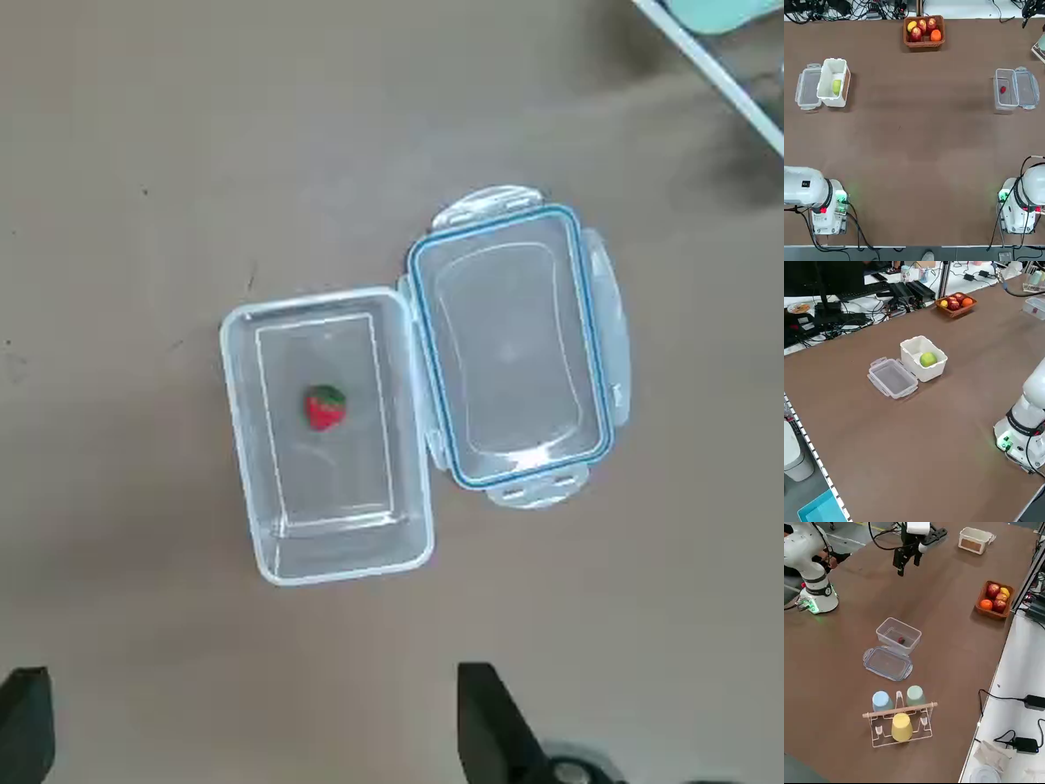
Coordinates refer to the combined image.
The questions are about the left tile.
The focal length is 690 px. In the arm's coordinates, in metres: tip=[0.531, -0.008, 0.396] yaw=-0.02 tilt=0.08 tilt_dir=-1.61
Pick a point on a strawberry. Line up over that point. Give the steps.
Strawberry: pixel (325, 407)
Where the gripper would land: (290, 400)
Gap right in the picture ≈ 0.027 m
Gap up in the picture ≈ -0.002 m
Picture right, in the arm's axes = (cos(yaw), sin(yaw)) = (cos(-0.02), sin(-0.02)) = (1.000, -0.020)
Picture up, in the arm's axes = (-sin(yaw), cos(yaw)) = (0.020, 1.000)
Move = gap right × picture right + gap up × picture up = 0.027 × (1.000, -0.020) + (-0.002) × (0.020, 1.000) = (0.027, -0.003) m
Goal = tip + move = (0.531, -0.008) + (0.027, -0.003) = (0.558, -0.011) m
Length of the move = √(0.027² + (-0.003)²) = 0.027 m
Already lined up (within 0.02 m)? 0.027 ≥ 0.02, so no
